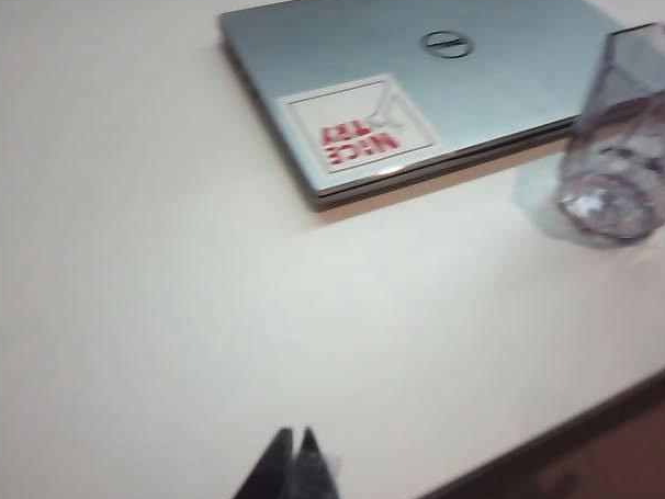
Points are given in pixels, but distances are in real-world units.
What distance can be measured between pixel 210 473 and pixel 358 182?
0.18 m

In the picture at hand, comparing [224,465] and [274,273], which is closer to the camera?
[224,465]

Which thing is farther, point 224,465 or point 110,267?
point 110,267

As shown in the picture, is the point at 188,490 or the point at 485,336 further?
the point at 485,336

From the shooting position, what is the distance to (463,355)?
10.11 inches

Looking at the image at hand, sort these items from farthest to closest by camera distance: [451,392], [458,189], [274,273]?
[458,189] → [274,273] → [451,392]

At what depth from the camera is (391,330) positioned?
0.27 metres

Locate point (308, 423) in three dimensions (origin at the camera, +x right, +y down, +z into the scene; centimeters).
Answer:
(-1.1, 8.2, 23.5)

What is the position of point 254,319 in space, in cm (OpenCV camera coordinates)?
(-4.2, 3.8, 27.0)

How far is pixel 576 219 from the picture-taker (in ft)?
1.03

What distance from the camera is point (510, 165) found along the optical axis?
1.139 ft

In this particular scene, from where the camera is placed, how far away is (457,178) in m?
0.34

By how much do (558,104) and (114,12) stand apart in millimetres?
399

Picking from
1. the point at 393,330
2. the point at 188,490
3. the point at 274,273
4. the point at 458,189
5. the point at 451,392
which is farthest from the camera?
the point at 458,189

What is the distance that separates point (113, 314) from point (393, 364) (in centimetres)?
15.2

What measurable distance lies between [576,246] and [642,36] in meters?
0.12

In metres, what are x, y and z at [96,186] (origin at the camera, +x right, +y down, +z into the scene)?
(-0.154, -0.041, 0.331)

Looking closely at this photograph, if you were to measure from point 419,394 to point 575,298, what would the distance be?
109 mm

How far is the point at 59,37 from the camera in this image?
1.447 feet

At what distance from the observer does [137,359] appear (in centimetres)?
25.6

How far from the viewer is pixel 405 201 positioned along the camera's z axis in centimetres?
32.5

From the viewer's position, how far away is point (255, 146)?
0.36m

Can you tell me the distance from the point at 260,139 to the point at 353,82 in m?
0.08
